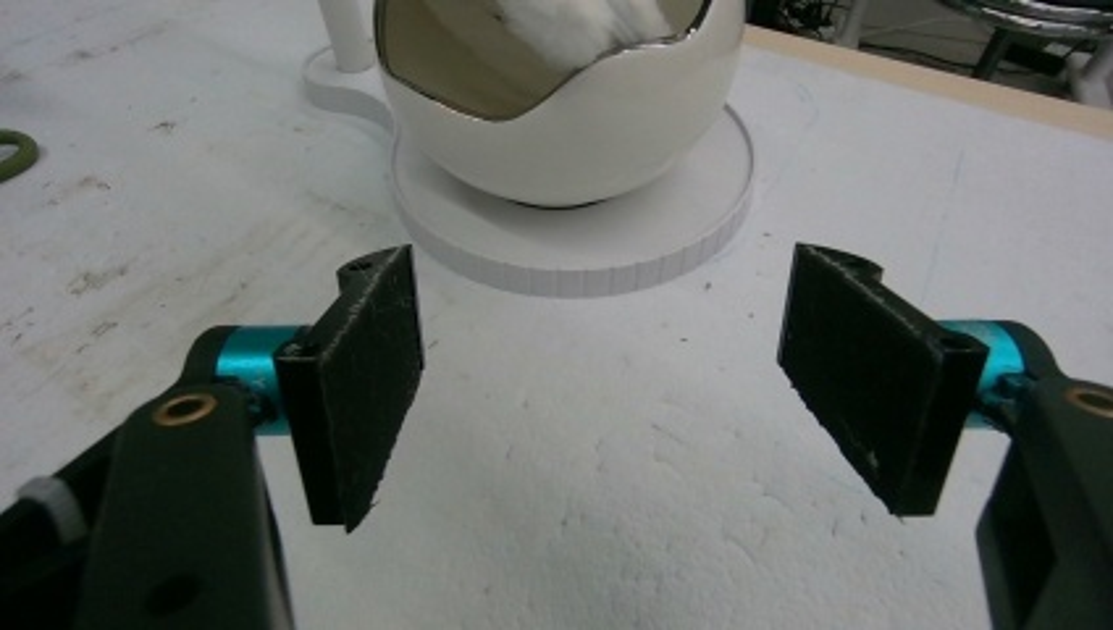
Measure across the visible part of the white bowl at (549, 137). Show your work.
True size ≈ 11.5 cm
Opposite edges: (392, 103), (723, 103)
Size in the image = 723 − 392 = 331 px
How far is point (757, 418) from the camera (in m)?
0.187
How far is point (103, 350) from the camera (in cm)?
20.9
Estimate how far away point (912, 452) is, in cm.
7.8
